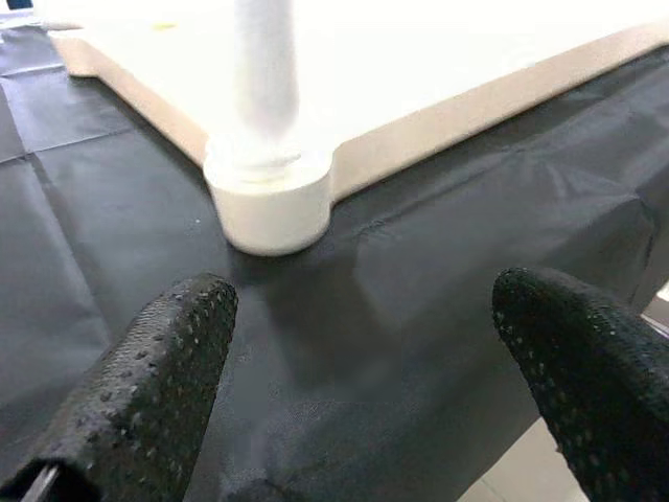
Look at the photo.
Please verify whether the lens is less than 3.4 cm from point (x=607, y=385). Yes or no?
no
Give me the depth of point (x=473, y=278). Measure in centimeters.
19.2 cm
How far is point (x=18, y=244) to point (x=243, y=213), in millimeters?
125 mm
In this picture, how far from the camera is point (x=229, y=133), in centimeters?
17.8 cm
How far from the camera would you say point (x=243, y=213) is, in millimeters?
187 mm
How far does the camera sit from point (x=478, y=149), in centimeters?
27.9 cm
